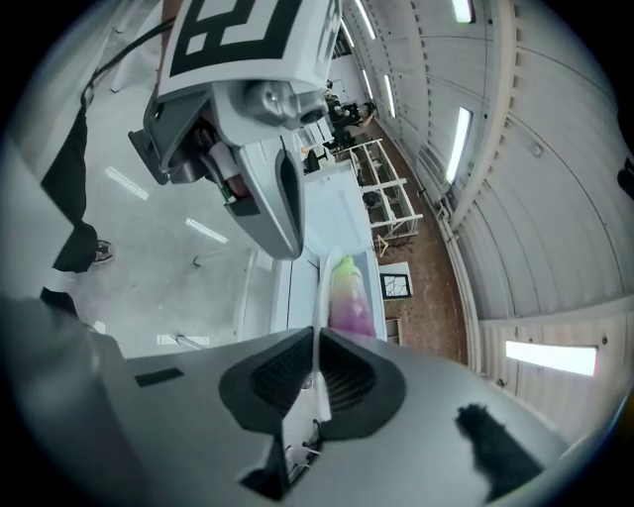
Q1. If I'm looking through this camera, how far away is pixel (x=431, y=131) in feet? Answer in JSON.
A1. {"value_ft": 7.1}

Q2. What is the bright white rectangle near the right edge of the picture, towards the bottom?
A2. A light fixture

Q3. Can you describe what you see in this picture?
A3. A fisheye view of a large workshop with a curved, ribbed ceiling, where a gripper's dark fingertips close on a thin white strip beside a pink and yellow-green object, with another gripper hanging above.

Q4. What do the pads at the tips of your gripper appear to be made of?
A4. Black rubber or plastic

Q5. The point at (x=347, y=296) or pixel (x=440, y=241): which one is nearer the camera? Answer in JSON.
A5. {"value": "point at (x=347, y=296)"}

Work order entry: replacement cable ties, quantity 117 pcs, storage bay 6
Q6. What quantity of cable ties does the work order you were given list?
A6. 117 pcs

